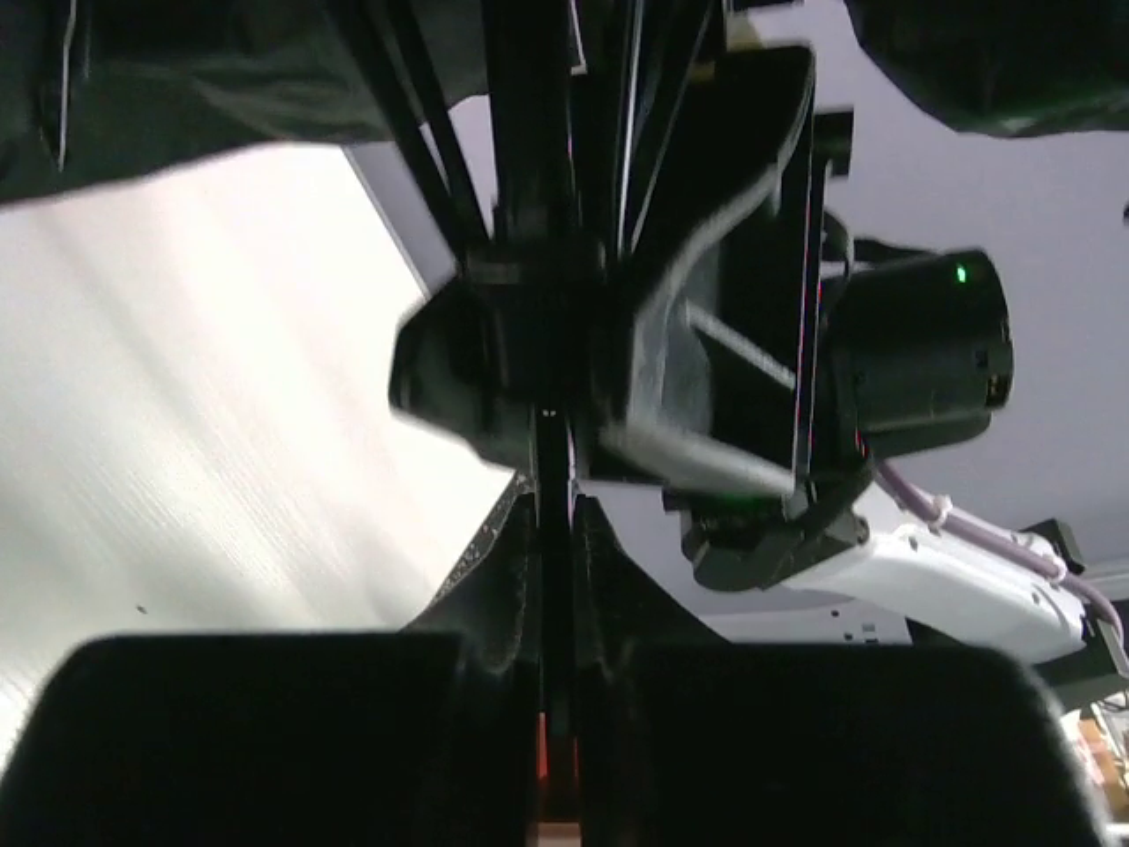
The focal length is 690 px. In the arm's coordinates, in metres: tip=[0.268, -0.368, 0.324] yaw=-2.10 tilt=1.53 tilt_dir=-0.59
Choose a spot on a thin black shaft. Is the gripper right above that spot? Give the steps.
Thin black shaft: pixel (553, 503)
Spot straight below the gripper: left of the image
Gap right in the image ≈ -0.022 m (measured in the arm's xy plane; from this camera angle, the point appears right of the landing spot)
Gap up in the image ≈ -0.013 m
Image right, in the arm's axes = (cos(yaw), sin(yaw)) = (cos(-2.10), sin(-2.10)) = (-0.505, -0.863)
Image up, in the arm's axes = (-sin(yaw), cos(yaw)) = (0.863, -0.505)
Move = gap right × image right + gap up × image up = -0.022 × (-0.505, -0.863) + (-0.013) × (0.863, -0.505) = (0.000, 0.026) m
New position = tip + move = (0.268, -0.368) + (0.000, 0.026) = (0.268, -0.342) m
Distance to move = √(0.000² + 0.026²) = 0.026 m
Lined up (within 0.02 m)? 0.026 ≥ 0.02, so no
